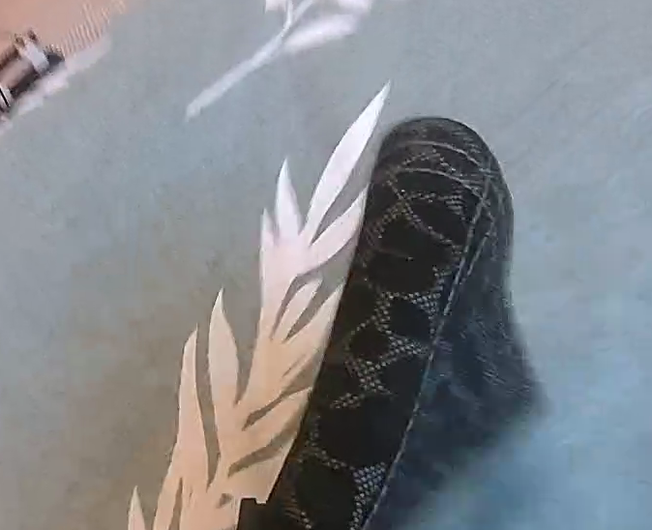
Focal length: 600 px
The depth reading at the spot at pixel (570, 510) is 0.165 meters.
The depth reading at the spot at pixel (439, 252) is 0.123 meters.
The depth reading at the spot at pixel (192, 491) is 0.217 meters.
